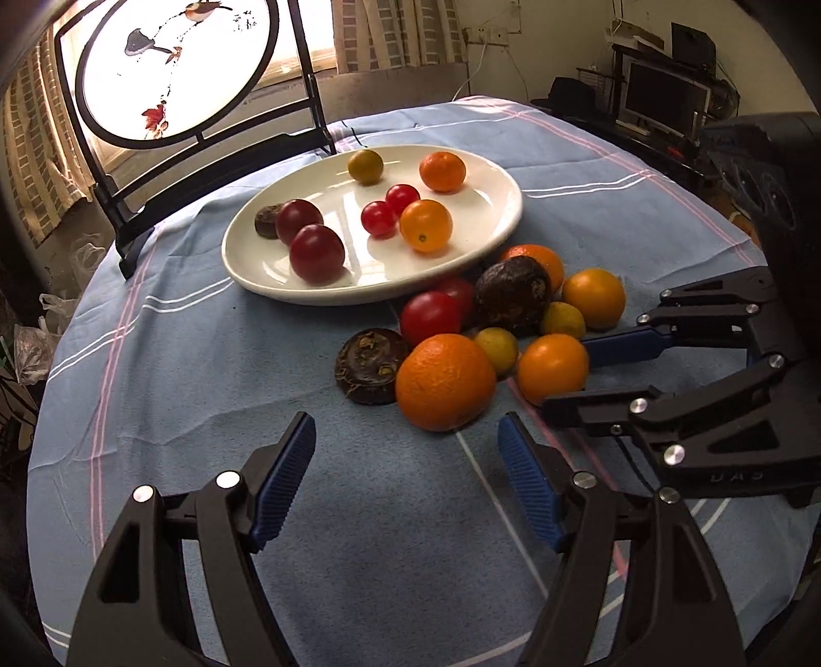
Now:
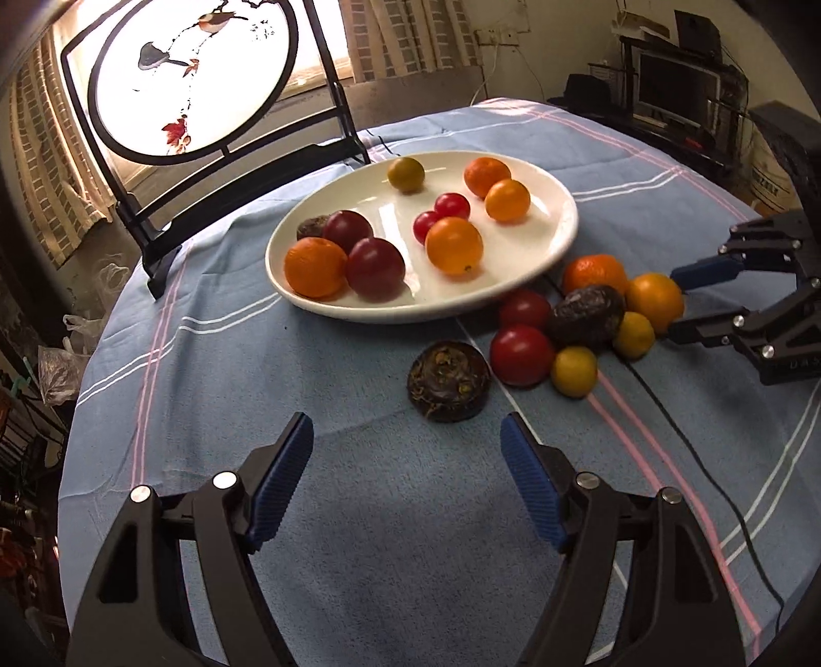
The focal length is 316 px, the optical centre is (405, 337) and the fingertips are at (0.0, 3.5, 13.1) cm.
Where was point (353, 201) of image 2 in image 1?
[316, 188]
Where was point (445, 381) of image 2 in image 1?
[366, 364]
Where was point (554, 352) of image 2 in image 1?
[472, 333]
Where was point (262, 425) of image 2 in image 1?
[206, 396]
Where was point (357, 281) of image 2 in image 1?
[299, 265]
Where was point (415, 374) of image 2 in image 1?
[340, 356]
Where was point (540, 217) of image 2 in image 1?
[484, 210]
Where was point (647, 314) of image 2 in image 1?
[580, 307]
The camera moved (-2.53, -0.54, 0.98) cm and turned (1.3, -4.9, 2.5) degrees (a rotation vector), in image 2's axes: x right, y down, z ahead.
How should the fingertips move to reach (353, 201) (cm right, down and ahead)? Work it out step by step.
Same point in image 1: (316, 188)
Lens distortion: too large to triangulate
Depth by eye ≈ 31.0 cm
Right of the camera ≈ -5.5 cm
Down from the camera ≈ -14.4 cm
From the fingertips = (right, down, depth) − fingertips = (-5.5, -14.4, 31.0) − (0.0, 3.5, 13.1) = (-5.5, -17.9, 17.9) cm
Between the fingers? no
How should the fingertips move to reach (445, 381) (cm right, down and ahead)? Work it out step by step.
Same point in image 1: (366, 364)
Lens distortion: small
With the camera's turn undone = (366, 364) rotated by (-1.3, 4.9, -2.5) degrees = (395, 372)
Shift in x = 395 − 445 = -50 px
Pixels from centre = 395 − 405 = -10 px
Depth = (focal length × move right − pixels from centre × move ahead) ÷ shift = (316 × (-2.53) − (-10) × 0.98) ÷ (-50) = (-799.48 − (-9.8)) ÷ (-50) = -789.68 ÷ (-50) = 15.8 cm
Right of the camera = (x − centre x) × depth ÷ focal length = (445 − 405) × 15.8 ÷ 316 = 2.0 cm
Down from the camera = (y − centre y) × depth ÷ focal length = (381 − 337) × 15.8 ÷ 316 = 2.2 cm
From the fingertips = (right, down, depth) − fingertips = (2.0, 2.2, 15.8) − (0.0, 3.5, 13.1) = (2.0, -1.3, 2.7) cm
Between the fingers? no
